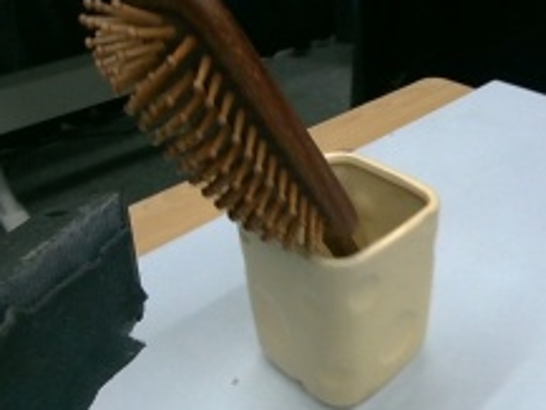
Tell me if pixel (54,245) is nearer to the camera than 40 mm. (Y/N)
N
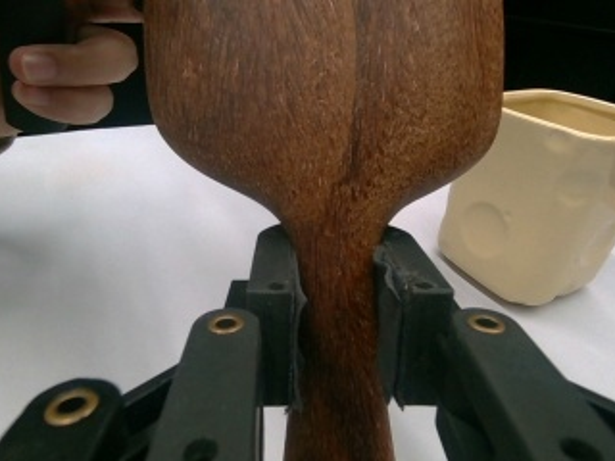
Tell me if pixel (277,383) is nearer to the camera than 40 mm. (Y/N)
N
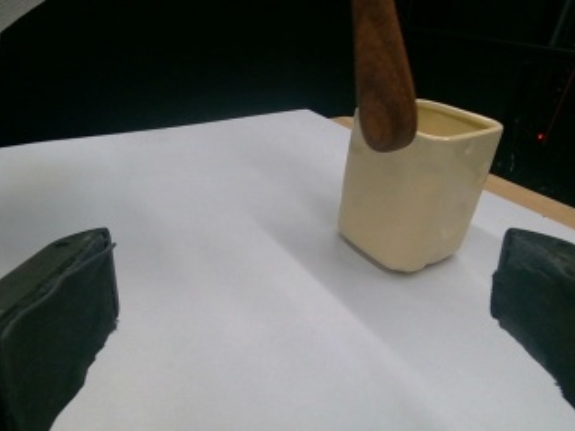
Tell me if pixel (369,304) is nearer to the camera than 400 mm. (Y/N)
Y
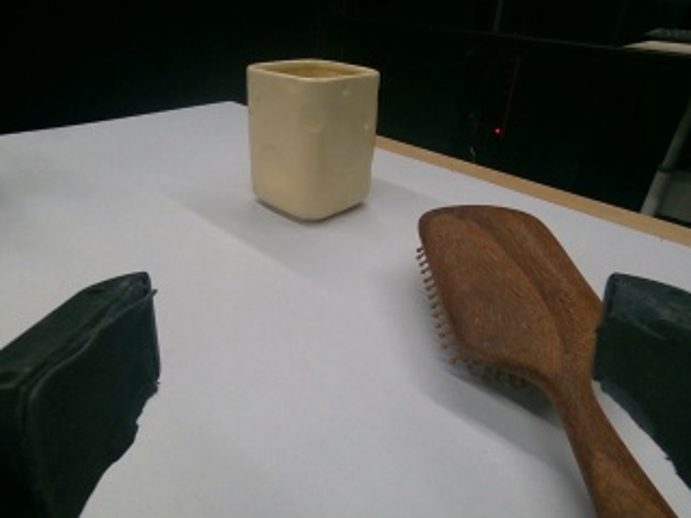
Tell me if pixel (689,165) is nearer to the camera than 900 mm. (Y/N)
N
